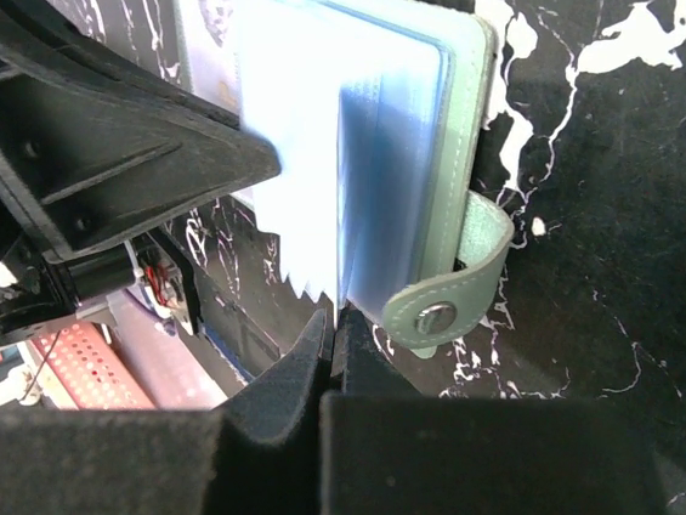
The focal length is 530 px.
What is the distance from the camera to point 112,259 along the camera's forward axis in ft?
1.387

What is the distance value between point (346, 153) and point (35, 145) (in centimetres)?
10.3

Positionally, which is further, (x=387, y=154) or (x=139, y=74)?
(x=139, y=74)

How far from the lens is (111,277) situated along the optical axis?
1.384 ft

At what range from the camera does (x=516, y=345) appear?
14.6 cm

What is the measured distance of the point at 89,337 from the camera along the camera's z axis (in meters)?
0.820

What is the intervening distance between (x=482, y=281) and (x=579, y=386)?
39 millimetres

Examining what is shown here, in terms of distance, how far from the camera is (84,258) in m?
0.413

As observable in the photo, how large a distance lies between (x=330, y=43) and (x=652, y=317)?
107mm

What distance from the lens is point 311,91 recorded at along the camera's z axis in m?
0.159

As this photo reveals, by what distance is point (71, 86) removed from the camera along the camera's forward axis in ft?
0.530

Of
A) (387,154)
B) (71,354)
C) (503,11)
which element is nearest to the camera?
(503,11)

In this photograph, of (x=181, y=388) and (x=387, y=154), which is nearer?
(x=387, y=154)

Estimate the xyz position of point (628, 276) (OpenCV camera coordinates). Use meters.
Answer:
(0.062, 0.004, 0.111)

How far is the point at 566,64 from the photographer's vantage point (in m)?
0.105

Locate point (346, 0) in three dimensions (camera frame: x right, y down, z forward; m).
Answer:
(0.001, -0.070, 0.144)

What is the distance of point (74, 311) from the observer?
40.6 centimetres

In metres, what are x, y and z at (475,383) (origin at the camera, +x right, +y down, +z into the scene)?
(0.042, 0.040, 0.166)

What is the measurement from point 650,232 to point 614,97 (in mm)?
28

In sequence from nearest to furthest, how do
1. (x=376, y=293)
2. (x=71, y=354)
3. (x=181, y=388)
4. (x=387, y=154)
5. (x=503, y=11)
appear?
1. (x=503, y=11)
2. (x=387, y=154)
3. (x=376, y=293)
4. (x=181, y=388)
5. (x=71, y=354)

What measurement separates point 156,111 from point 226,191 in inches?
1.45

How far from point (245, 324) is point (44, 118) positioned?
0.181 metres

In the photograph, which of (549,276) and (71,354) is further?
(71,354)
